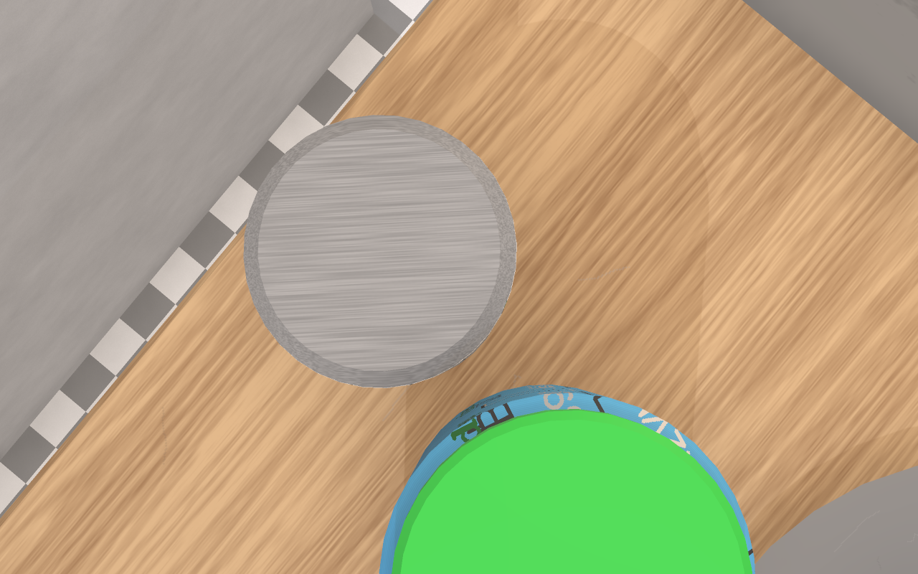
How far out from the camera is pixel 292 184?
1.341 ft

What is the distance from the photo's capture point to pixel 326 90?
131.4cm

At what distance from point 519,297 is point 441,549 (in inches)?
6.50

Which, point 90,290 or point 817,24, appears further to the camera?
point 90,290

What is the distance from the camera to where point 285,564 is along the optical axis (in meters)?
0.53

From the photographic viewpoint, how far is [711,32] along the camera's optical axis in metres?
0.53

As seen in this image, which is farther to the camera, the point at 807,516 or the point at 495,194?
the point at 807,516

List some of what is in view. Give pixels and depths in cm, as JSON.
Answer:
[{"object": "can", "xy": [380, 251], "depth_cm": 40.8}]

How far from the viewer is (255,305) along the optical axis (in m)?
0.41

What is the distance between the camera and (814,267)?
1.734 feet

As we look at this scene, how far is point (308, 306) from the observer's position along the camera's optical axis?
407 mm

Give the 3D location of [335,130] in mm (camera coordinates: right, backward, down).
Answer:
(-30, -411, -38)

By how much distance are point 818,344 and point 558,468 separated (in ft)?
0.58

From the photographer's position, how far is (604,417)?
37.7 cm

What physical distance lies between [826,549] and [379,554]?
0.14 meters

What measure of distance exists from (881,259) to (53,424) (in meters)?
0.90

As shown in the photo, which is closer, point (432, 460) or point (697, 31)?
point (432, 460)

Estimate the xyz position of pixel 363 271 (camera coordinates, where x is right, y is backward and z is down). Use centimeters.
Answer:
(-2.3, -40.8, -0.4)
